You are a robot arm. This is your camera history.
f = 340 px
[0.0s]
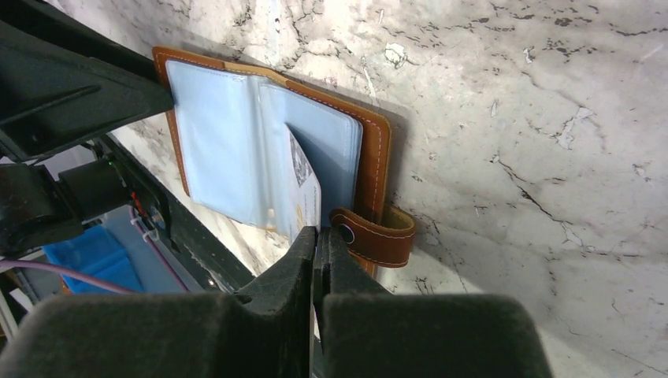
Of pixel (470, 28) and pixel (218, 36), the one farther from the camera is pixel (218, 36).
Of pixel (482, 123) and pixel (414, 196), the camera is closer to pixel (482, 123).
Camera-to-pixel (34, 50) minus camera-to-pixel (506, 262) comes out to 40 millimeters.
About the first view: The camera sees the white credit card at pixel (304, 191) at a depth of 158 millimeters.
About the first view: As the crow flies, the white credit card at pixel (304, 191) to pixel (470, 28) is 93 millimeters.
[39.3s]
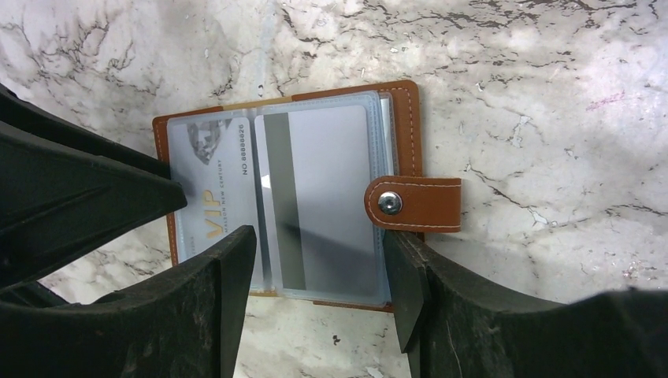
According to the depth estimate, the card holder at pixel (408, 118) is 140 millimeters from the camera.
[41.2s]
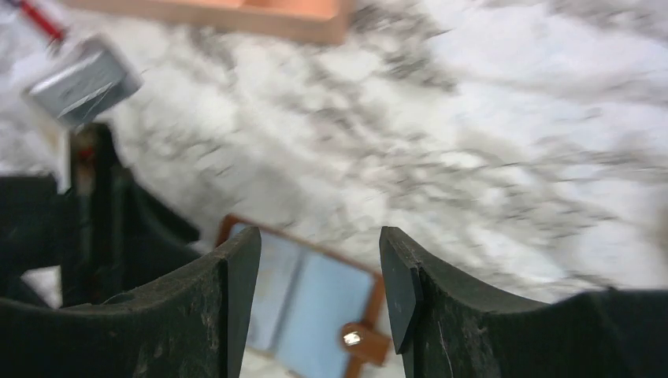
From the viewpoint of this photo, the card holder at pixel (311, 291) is 280 millimeters away.
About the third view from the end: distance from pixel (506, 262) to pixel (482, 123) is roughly 52 millimeters
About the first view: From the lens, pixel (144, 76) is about 207 millimeters away.
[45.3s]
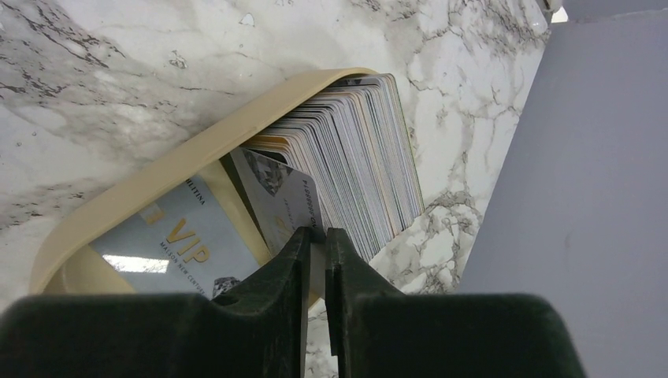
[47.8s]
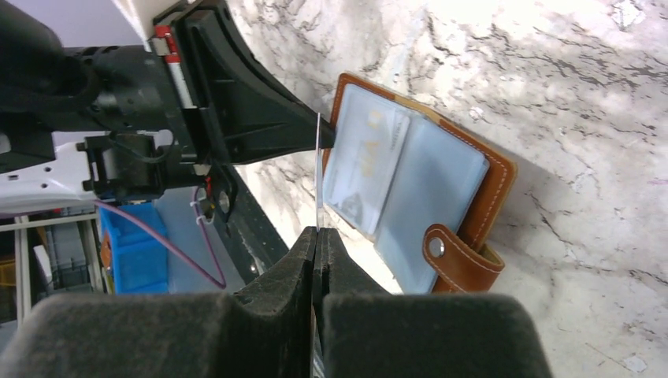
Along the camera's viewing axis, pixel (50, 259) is 2011 millimeters out.
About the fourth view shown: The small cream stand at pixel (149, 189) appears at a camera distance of 122 millimeters.
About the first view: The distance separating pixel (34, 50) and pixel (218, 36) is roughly 86 millimeters.
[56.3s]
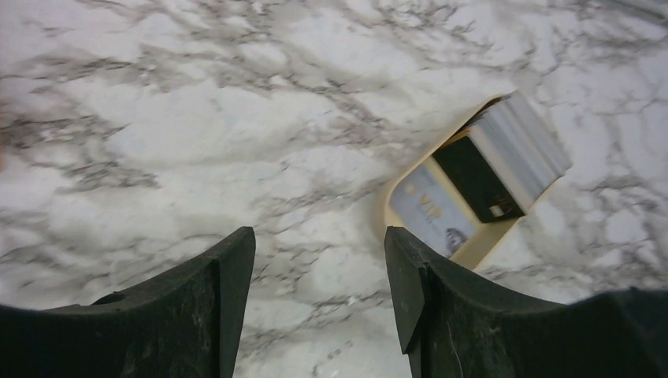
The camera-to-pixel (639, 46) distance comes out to 423 millimeters.
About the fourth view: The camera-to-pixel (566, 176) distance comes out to 369 millimeters.
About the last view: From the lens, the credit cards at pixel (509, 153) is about 288 millimeters away.
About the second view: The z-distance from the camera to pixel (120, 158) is 182 millimeters.
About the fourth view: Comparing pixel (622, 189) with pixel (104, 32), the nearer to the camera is pixel (104, 32).
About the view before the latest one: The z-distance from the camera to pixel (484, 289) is 150 millimeters.
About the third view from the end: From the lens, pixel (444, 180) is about 317 millimeters away.
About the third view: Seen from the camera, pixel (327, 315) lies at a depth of 270 millimeters.
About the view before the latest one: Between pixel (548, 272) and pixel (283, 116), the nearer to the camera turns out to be pixel (548, 272).
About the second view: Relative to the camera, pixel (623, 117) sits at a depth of 115 millimeters.
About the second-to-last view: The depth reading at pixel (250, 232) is 428 millimeters.
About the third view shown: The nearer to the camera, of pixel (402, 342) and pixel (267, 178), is pixel (402, 342).
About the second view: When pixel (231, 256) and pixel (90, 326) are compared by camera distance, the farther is pixel (231, 256).
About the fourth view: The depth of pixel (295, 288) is 87 millimeters.
